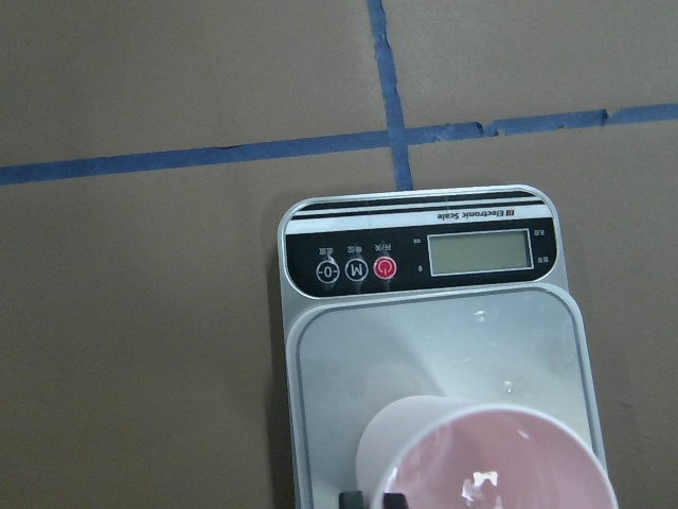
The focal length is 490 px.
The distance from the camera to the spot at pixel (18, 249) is 26 cm.
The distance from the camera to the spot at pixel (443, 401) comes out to 22 cm.
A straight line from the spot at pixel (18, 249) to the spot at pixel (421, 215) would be 21 cm long.
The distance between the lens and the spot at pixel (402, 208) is 26 cm.
